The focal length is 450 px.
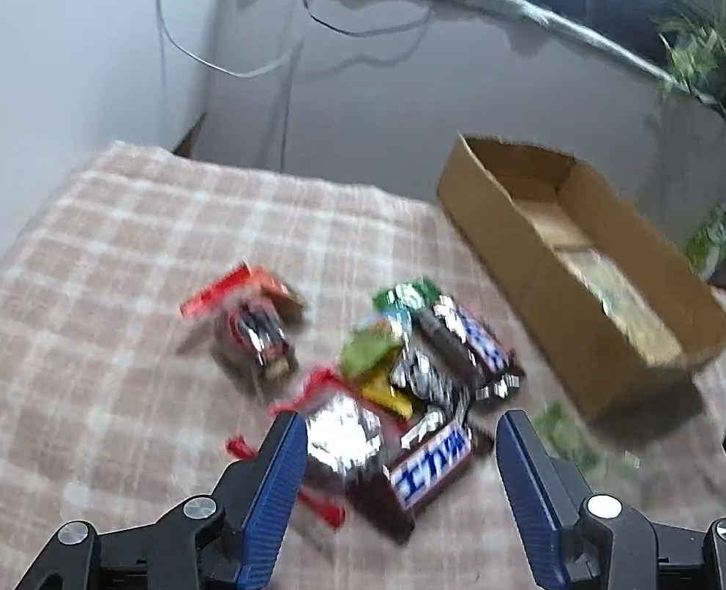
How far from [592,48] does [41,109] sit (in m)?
0.79

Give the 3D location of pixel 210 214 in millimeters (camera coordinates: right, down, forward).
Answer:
(-111, -58, 310)

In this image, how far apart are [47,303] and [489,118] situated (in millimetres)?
725

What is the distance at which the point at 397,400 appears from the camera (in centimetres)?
22.5

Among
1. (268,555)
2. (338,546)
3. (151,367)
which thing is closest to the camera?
(268,555)

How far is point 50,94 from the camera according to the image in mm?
253

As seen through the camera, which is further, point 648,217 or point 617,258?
point 648,217

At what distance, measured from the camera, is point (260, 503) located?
8.3 cm

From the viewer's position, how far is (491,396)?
0.822 feet

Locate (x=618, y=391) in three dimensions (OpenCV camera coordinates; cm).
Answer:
(15.1, 5.8, 23.3)

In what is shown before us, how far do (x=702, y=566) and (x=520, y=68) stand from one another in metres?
0.78

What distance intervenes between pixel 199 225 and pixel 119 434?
0.16m

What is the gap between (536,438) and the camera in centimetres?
9.8

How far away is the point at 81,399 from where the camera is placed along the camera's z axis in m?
0.19

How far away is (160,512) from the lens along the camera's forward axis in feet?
0.53

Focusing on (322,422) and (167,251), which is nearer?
(322,422)

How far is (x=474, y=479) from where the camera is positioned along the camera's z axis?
0.689 ft

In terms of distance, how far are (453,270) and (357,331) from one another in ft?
0.35

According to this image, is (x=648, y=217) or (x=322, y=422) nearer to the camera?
(x=322, y=422)

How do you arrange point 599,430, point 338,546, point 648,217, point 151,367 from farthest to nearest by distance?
1. point 648,217
2. point 599,430
3. point 151,367
4. point 338,546

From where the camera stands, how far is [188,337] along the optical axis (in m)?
0.23

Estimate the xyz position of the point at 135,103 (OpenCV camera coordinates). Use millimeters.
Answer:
(-255, -211, 421)

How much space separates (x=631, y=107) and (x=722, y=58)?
0.23 m
